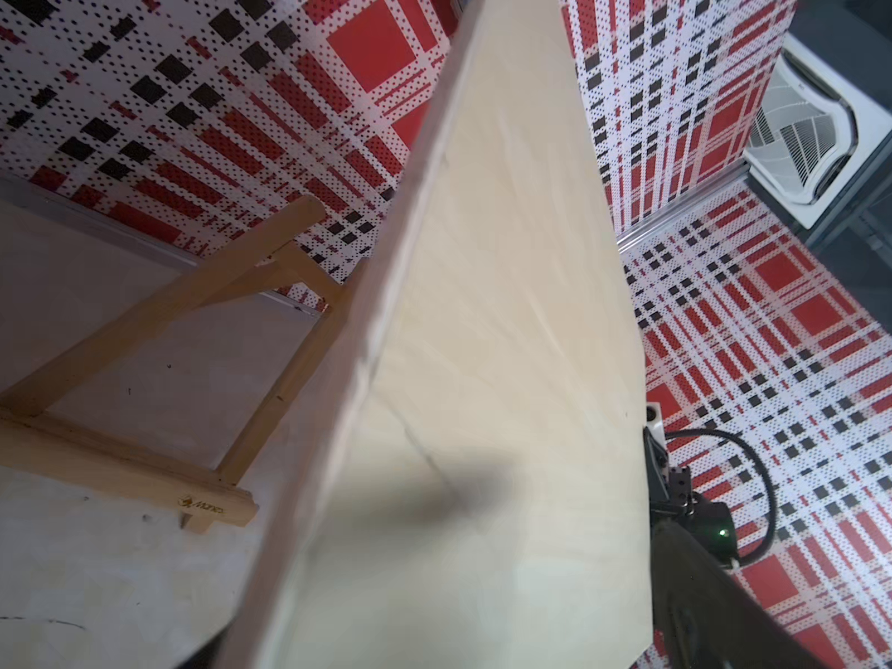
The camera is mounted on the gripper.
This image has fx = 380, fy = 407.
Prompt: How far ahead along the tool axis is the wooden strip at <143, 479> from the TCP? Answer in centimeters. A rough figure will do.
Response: 13 centimeters

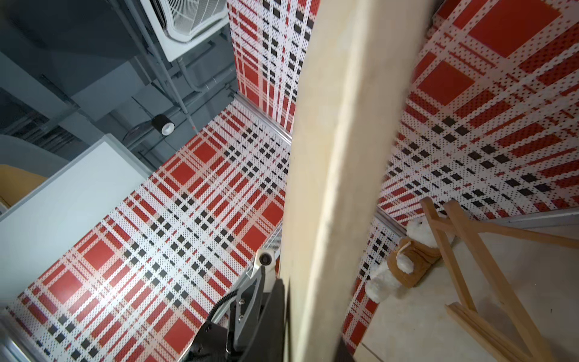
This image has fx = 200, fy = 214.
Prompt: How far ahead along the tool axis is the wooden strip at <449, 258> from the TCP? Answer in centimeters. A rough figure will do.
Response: 22 centimeters

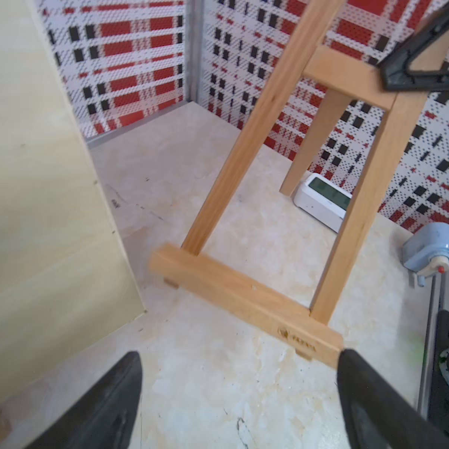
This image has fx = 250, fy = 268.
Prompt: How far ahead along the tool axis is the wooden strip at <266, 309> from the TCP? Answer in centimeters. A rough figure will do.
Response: 10 centimeters

